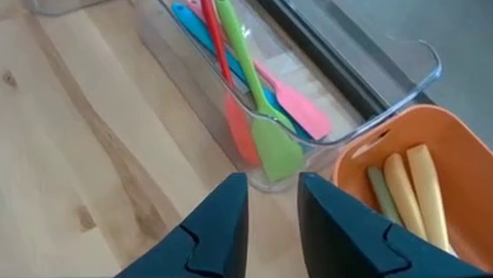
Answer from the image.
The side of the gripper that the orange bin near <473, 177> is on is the right.
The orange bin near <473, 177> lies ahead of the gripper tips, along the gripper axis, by 212 mm.
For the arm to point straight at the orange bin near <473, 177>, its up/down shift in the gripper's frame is 109 mm down.
